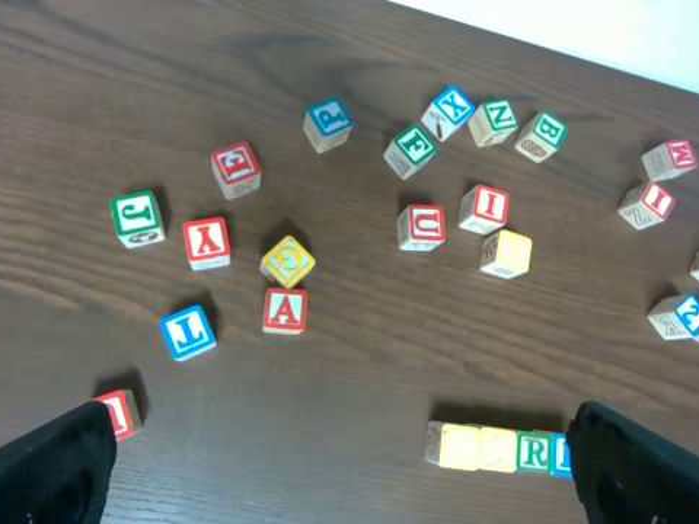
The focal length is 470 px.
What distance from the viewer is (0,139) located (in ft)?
1.18

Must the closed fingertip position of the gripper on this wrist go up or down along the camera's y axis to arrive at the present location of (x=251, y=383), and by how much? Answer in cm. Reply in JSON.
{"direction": "down", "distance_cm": 5.8}

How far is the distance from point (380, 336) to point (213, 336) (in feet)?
0.44

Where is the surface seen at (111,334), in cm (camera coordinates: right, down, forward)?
(-17.6, 5.3, 34.3)

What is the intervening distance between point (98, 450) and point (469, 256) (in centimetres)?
37.0

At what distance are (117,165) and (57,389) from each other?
0.575 ft

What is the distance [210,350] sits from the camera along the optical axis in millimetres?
356

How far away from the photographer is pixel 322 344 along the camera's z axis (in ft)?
1.23

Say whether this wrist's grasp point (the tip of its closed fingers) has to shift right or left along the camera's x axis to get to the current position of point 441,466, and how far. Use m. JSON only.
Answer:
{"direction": "right", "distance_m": 0.076}

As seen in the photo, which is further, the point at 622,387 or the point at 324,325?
the point at 622,387

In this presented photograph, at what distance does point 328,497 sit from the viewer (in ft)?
1.15

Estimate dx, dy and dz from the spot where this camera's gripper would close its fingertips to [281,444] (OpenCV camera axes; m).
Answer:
(-0.048, 0.103, 0.256)

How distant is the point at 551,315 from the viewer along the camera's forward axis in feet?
1.40

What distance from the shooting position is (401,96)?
44.7 cm

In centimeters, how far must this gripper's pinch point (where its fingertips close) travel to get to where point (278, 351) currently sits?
27.9

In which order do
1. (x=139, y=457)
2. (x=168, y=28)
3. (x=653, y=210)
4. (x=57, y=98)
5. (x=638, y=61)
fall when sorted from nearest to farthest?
(x=139, y=457) < (x=57, y=98) < (x=168, y=28) < (x=653, y=210) < (x=638, y=61)

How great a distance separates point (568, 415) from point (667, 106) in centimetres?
35.9

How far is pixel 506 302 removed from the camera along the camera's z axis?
1.378 feet

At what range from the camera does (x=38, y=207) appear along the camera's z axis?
0.35 m

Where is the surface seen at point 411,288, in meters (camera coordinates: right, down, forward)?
(0.052, 0.023, 0.403)

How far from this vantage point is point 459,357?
15.67 inches

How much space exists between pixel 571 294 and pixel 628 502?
0.39 meters

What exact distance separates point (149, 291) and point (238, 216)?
0.09m

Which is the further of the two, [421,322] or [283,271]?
[421,322]

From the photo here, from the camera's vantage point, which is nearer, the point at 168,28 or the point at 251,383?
the point at 251,383

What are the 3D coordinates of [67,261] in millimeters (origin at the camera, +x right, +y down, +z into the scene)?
(-212, 0, 348)

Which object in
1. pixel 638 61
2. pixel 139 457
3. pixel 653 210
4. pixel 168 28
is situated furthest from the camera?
pixel 638 61
